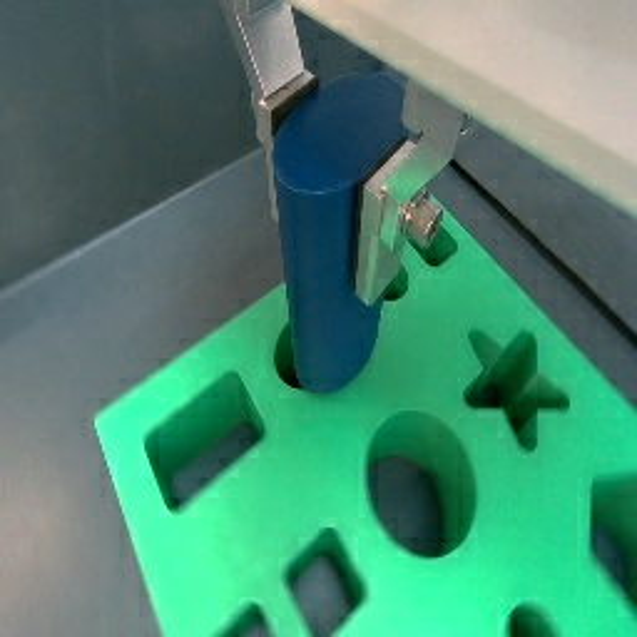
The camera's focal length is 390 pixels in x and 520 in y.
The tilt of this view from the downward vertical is 35 deg.
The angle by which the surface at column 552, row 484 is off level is 1 deg.
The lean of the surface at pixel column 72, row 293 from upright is 90 deg.
